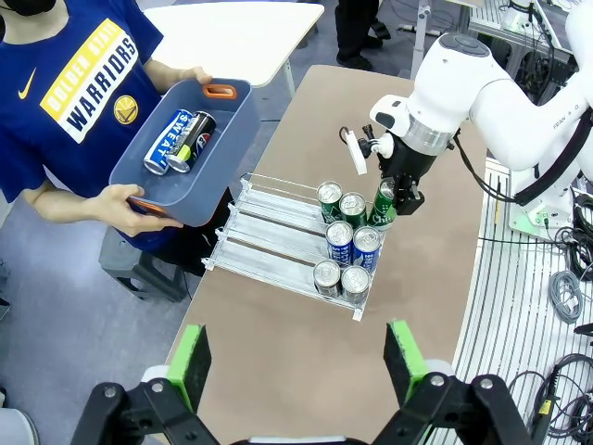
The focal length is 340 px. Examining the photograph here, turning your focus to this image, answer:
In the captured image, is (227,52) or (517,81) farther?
(517,81)

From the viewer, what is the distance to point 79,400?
1.471 metres

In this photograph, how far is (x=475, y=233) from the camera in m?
0.722

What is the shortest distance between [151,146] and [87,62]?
0.219m

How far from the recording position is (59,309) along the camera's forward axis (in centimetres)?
175.7

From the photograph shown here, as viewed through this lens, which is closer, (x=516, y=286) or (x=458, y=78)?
(x=458, y=78)

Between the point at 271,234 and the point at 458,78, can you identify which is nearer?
the point at 458,78

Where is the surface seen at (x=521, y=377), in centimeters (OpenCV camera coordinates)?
(57.9, 39.6, 66.5)

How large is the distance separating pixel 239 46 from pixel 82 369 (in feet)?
6.311

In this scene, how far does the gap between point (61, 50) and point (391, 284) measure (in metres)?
0.821

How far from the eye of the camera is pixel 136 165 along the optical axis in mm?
589

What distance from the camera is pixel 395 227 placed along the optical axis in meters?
0.758

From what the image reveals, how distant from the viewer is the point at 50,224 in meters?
2.076

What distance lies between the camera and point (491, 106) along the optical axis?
0.375m

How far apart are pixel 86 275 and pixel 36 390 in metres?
0.903

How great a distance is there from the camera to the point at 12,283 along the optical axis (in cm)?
189.9

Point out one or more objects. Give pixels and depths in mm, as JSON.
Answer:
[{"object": "dispenser", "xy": [270, 227], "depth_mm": 794}]

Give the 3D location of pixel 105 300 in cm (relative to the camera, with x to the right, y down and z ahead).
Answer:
(-116.3, 45.5, 174.9)
